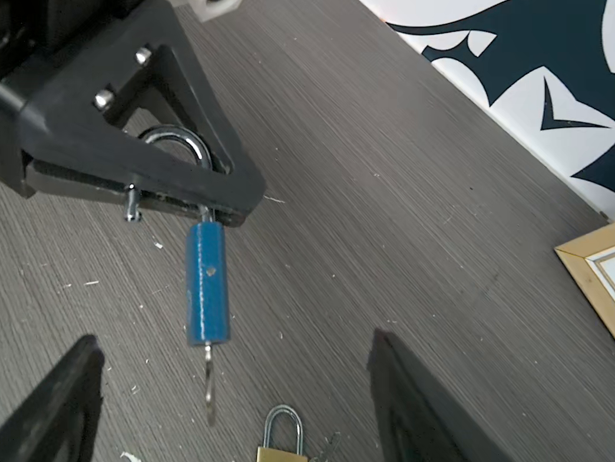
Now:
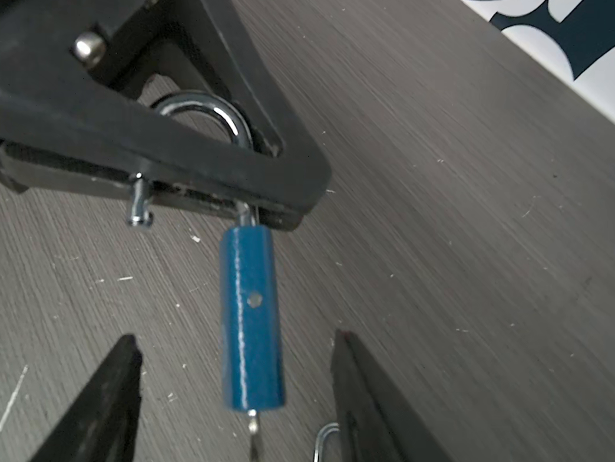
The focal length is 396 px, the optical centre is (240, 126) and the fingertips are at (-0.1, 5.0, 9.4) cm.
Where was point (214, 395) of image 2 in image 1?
[174, 385]
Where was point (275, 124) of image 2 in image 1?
[227, 150]
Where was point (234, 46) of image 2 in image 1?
[200, 95]
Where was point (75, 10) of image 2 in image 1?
[95, 75]
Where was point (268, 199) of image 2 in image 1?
[222, 204]
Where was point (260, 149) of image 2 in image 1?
[217, 169]
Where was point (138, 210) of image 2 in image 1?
[132, 210]
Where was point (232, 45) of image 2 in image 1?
[199, 95]
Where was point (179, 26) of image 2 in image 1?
[161, 77]
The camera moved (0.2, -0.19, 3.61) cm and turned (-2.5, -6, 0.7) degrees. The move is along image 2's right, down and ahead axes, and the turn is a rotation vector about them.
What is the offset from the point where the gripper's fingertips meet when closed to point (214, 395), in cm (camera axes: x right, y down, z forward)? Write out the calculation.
Match in image 1: (174, 385)
Lens distortion: small
Corrected for the turn = (174, 385) rotated by (2.5, 6, -0.7) degrees = (220, 359)
Disparity in y = 359 - 395 = -36 px
Pixels from centre = 359 - 126 = 233 px
Depth = (focal length · move down - pixels from centre · move ahead) / disparity = (396 · (-0.19) - 233 · 3.61) / (-36) = (-75.24 - 841.13) / (-36) = -916.37 / (-36) = 25.5 cm
Right of the camera ≈ -1.6 cm
Down from the camera ≈ 16.2 cm
From the fingertips = (right, down, depth) - fingertips = (-1.6, 16.2, 25.5) - (-0.1, 5.0, 9.4) = (-1.5, 11.2, 16.1) cm
Between the fingers? no
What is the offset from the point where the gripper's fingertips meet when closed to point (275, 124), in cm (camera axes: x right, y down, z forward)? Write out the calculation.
Match in image 1: (227, 150)
Lens distortion: small
Corrected for the turn = (227, 150) rotated by (2.5, 6, -0.7) degrees = (269, 133)
Disparity in y = 133 - 124 = 9 px, too small to triangulate
Depth ≈ 10.1 cm
Right of the camera = (x - centre x) · depth / focal length = (275 - 240) · 10.1 / 396 = 0.9 cm
Down from the camera = (y - centre y) · depth / focal length = (124 - 126) · 10.1 / 396 = -0.1 cm
From the fingertips = (right, down, depth) - fingertips = (0.9, -0.1, 10.1) - (-0.1, 5.0, 9.4) = (1.0, -5.1, 0.7) cm
Between the fingers? no
